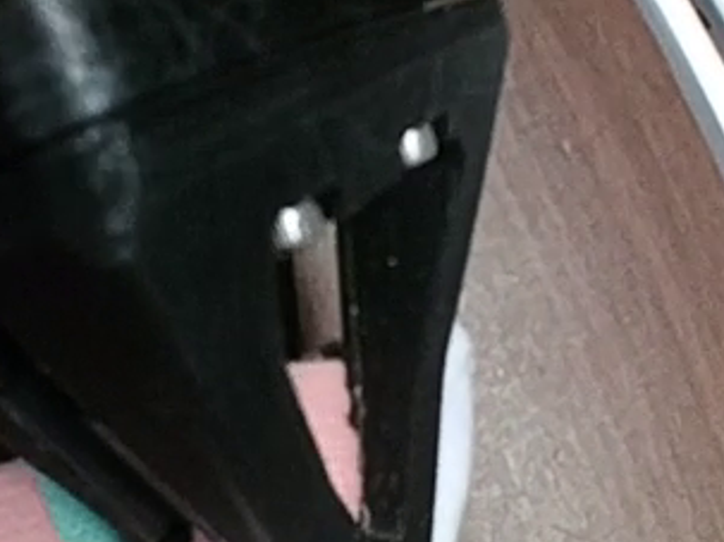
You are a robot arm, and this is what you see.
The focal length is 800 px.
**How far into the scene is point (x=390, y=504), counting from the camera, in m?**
0.10

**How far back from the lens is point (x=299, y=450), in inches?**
3

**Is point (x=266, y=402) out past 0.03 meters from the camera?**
yes

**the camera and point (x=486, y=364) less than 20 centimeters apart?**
yes

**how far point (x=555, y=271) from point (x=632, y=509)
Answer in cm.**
5

